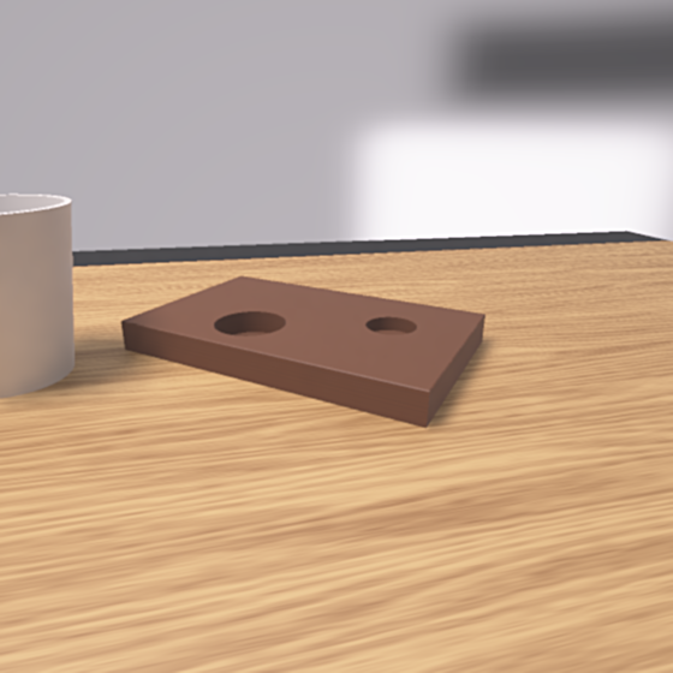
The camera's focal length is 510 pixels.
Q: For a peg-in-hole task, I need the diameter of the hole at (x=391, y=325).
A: 0.032 m
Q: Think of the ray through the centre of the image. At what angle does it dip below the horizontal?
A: 22°
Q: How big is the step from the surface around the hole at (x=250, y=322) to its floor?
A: 0.015 m
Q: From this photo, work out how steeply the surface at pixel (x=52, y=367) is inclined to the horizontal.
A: 82°
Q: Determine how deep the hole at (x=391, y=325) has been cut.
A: 0.009 m
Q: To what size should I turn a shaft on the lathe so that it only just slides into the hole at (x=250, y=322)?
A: 0.044 m
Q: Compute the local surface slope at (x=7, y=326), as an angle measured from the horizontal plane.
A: 82°
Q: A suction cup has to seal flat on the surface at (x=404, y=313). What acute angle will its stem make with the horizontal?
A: 88°
